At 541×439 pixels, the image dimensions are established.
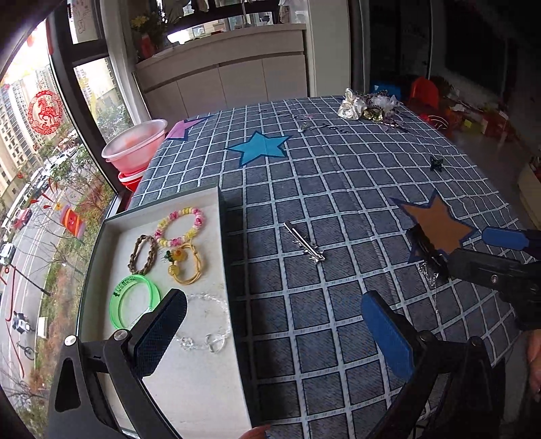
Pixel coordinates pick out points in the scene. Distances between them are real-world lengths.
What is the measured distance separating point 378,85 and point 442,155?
1268 mm

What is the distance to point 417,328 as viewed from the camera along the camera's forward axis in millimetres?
156

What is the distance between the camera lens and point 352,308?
0.183 metres

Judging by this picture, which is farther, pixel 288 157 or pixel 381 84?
pixel 381 84

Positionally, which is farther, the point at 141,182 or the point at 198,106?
the point at 198,106

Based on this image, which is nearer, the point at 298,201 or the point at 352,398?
the point at 352,398

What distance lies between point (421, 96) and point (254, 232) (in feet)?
6.199

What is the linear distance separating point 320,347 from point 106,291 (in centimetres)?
28.2

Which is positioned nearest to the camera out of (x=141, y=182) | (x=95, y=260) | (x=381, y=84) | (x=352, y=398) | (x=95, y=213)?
(x=352, y=398)

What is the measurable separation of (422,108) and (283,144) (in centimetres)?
157.9

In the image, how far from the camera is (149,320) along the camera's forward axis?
0.234 feet

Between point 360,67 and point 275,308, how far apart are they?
1.526 metres

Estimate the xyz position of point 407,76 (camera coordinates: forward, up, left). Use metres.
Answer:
(1.200, 1.411, -1.220)

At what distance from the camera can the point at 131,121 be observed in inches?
42.90

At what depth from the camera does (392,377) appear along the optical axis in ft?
0.438

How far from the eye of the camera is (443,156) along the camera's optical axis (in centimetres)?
32.7

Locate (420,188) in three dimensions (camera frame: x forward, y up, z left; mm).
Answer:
(270, 68, -237)

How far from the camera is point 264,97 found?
1241mm

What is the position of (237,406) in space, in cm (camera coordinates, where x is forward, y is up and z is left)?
(13.5, -15.6, 3.2)

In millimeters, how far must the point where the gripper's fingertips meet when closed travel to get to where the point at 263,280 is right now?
86

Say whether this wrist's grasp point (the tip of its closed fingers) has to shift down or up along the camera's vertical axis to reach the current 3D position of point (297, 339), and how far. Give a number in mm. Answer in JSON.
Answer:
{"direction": "down", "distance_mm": 65}

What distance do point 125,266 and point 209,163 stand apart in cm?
23.7

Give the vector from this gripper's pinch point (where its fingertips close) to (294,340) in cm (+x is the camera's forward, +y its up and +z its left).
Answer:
(4.2, -6.6, -2.0)

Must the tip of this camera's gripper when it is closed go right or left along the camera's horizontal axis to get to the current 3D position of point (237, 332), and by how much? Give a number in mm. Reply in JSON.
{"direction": "left", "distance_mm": 31}

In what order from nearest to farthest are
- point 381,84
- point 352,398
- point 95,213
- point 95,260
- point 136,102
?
point 352,398, point 95,260, point 95,213, point 136,102, point 381,84

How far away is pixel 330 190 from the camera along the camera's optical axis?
0.281m
